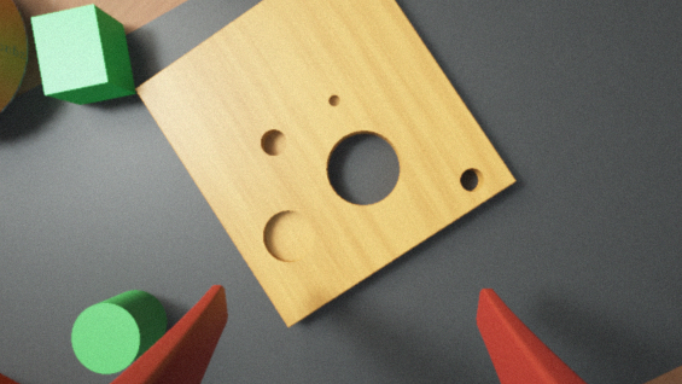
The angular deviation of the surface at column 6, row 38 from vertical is 0°.
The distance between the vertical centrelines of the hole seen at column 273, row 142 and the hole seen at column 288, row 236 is 4.5 cm.
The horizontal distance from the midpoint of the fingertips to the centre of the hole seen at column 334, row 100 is 8.6 cm.
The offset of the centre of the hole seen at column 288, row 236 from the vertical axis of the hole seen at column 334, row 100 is 6.7 cm.
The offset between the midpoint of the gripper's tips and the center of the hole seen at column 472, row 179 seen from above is 7.2 cm.
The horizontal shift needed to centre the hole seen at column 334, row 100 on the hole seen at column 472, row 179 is 7.4 cm.
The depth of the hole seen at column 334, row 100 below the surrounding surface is 0.4 cm.
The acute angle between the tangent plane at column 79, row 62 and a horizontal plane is 0°.
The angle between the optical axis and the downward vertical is 4°.
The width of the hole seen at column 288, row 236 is 2.5 cm.
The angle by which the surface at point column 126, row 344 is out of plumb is 90°.
